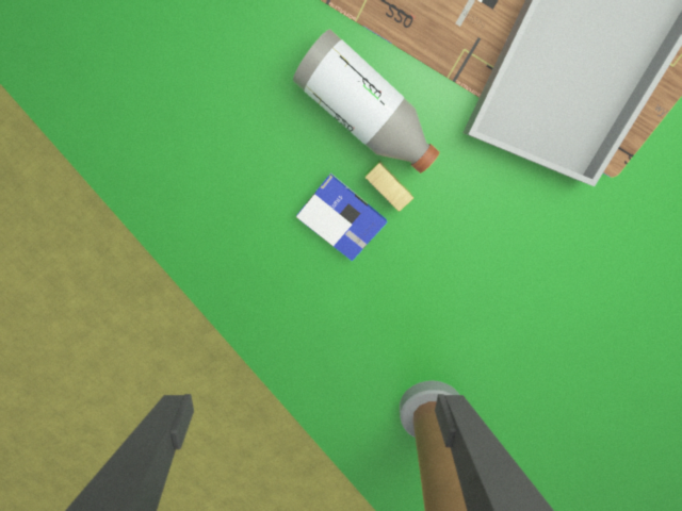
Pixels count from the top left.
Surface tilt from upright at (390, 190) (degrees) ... 90 degrees
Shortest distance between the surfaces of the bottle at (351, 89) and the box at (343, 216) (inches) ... 2.1 inches
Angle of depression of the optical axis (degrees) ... 70 degrees
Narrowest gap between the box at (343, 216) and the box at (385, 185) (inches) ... 0.8 inches
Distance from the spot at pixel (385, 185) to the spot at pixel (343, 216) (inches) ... 2.5 inches
